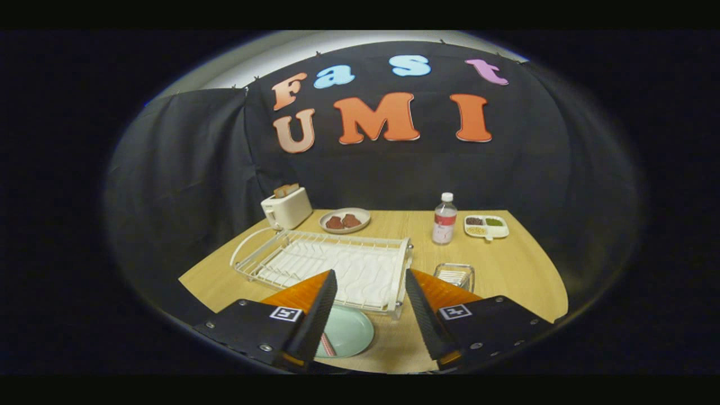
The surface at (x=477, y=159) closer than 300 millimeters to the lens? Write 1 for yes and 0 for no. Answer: 0
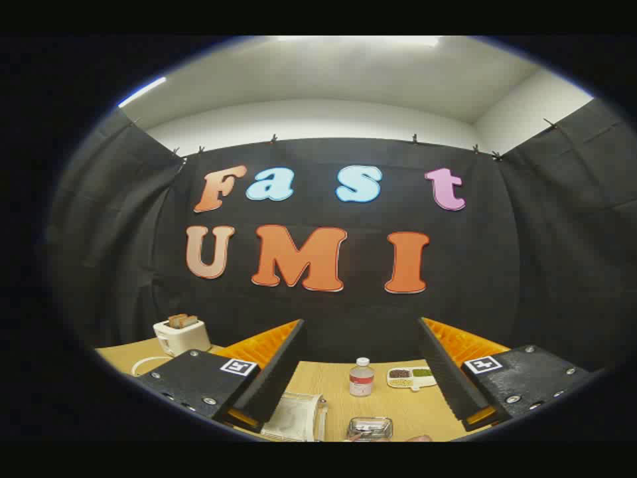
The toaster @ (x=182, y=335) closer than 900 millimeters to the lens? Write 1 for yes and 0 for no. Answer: 1
